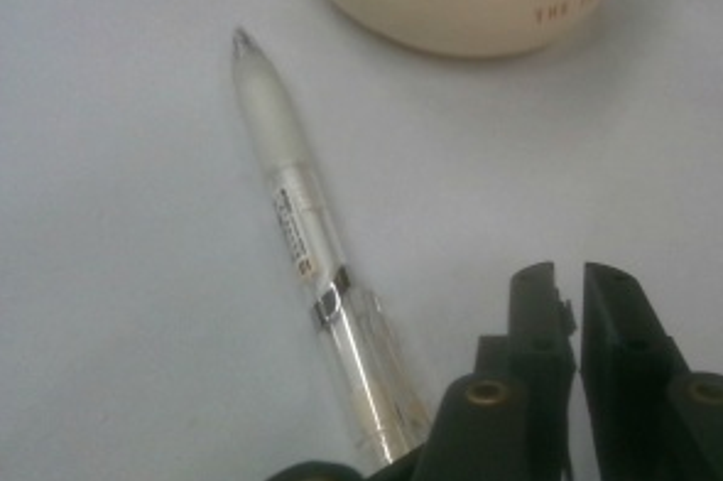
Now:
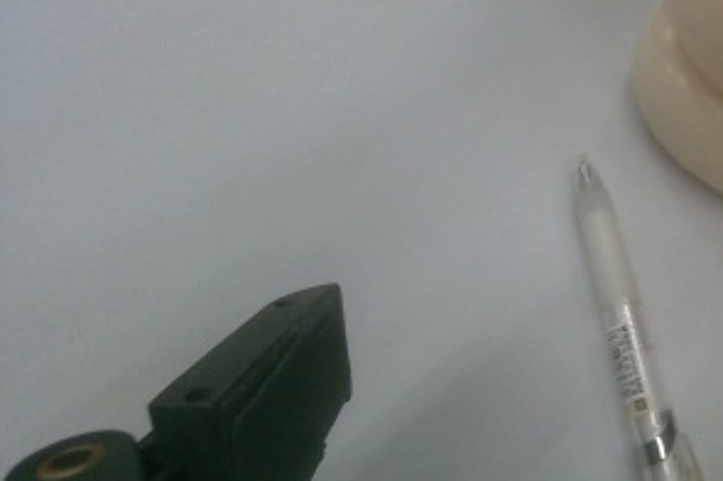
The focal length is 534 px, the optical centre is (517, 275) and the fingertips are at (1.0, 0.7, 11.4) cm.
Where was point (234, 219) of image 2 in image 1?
out of view
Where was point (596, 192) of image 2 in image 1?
[254, 60]
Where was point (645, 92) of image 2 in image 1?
out of view
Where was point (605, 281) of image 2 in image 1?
[264, 147]
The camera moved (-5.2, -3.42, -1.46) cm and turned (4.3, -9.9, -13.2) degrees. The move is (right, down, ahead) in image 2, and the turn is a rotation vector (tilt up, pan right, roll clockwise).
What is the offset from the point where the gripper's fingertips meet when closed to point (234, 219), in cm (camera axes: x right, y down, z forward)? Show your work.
Match in image 1: out of view, so can't triangulate
Depth by eye ≈ 15.5 cm
Right of the camera = (x - centre x) · depth / focal length = (234 - 517) · 15.5 / 534 = -8.2 cm
Down from the camera = (y - centre y) · depth / focal length = (219 - 275) · 15.5 / 534 = -1.6 cm
Offset = (right, down, depth) - fingertips = (-8.2, -1.6, 15.5) - (1.0, 0.7, 11.4) = (-9.2, -2.3, 4.1) cm
Between the fingers? no
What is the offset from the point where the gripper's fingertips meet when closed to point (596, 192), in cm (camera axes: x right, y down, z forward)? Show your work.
Match in image 1: (254, 60)
Lens distortion: small
Without the rotation = (254, 60) rotated by (-4.3, 9.9, 13.2) degrees = (411, 77)
Parallax in x = 411 - 596 = -185 px
Pixels from centre = 411 - 517 = -106 px
Depth = (focal length · move right - pixels from centre · move ahead) / parallax = (534 · (-5.2) - (-106) · (-1.46)) / (-185) = (-2776.8 - 154.76) / (-185) = -2931.56 / (-185) = 15.8 cm
Right of the camera = (x - centre x) · depth / focal length = (596 - 517) · 15.8 / 534 = 2.3 cm
Down from the camera = (y - centre y) · depth / focal length = (192 - 275) · 15.8 / 534 = -2.5 cm
Offset = (right, down, depth) - fingertips = (2.3, -2.5, 15.8) - (1.0, 0.7, 11.4) = (1.3, -3.2, 4.4) cm
Between the fingers? no
